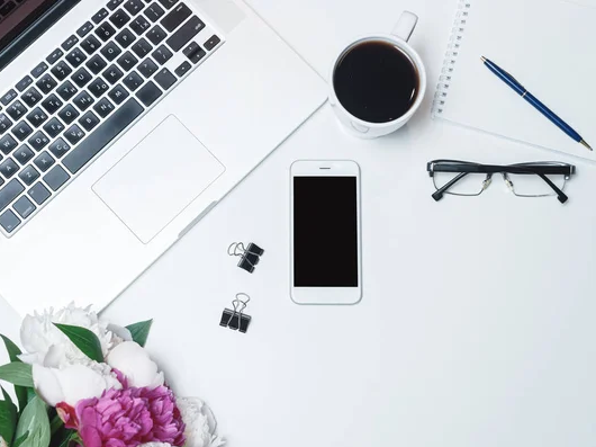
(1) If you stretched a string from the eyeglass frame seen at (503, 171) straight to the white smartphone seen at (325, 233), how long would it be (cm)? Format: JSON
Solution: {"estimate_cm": 18}
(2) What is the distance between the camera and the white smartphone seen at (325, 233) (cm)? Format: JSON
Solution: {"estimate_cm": 88}
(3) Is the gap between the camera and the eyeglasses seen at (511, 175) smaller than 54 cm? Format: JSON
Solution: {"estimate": false}
